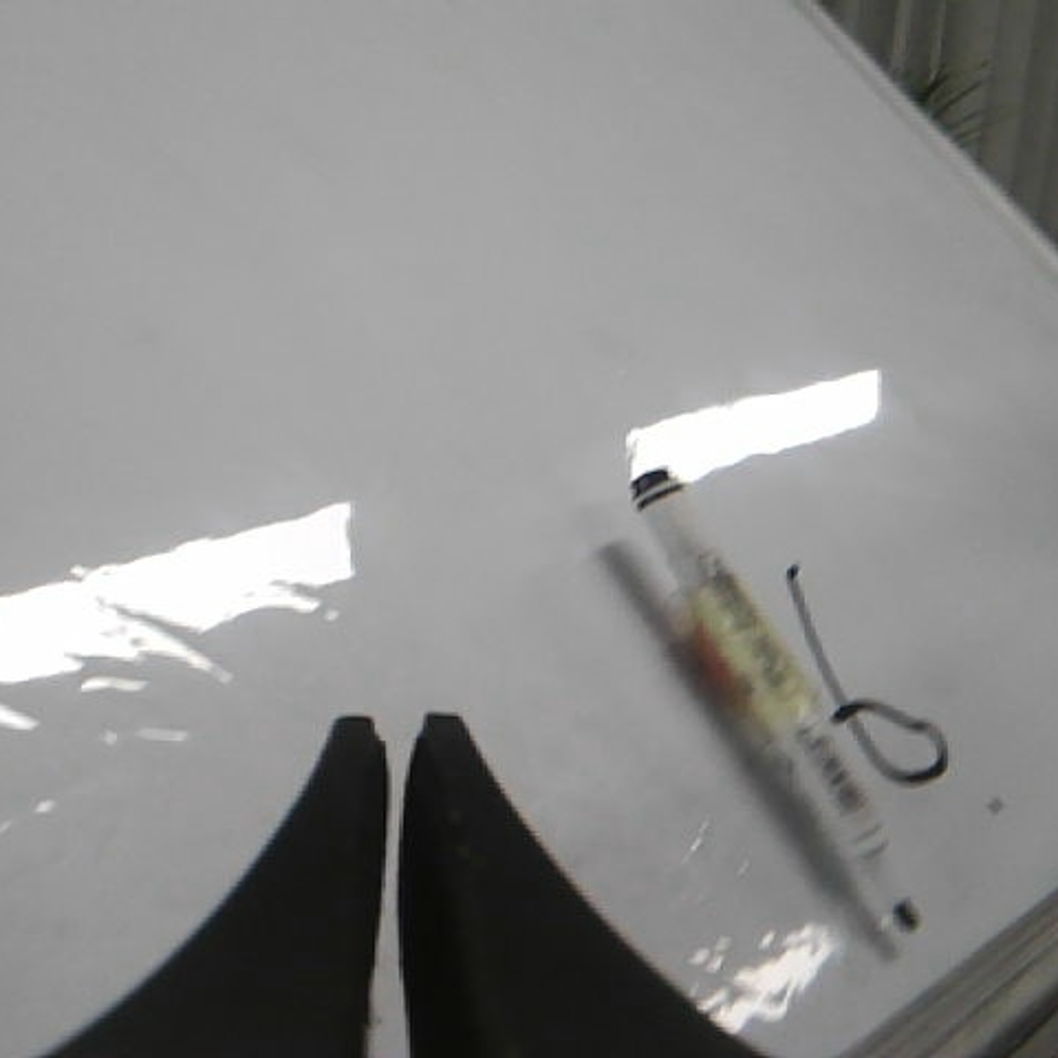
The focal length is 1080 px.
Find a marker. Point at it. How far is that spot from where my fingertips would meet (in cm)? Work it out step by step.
Where the fingertips would meet: at (395, 793), depth ≈ 11.6 cm
Marker: at (774, 704), depth ≈ 30.2 cm
Forward = object depth − fingertip depth = 30.2 − 11.6 = 18.6 cm
Right of the fingertips ≈ 10.4 cm
Down from the fingertips ≈ 2.8 cm
Distance = √(forward² + right² + down²) = √(18.6² + 10.4² + 2.8²) = 21.5 cm
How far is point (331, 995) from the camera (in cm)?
6.6
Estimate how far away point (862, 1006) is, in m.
0.270
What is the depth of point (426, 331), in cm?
34.4
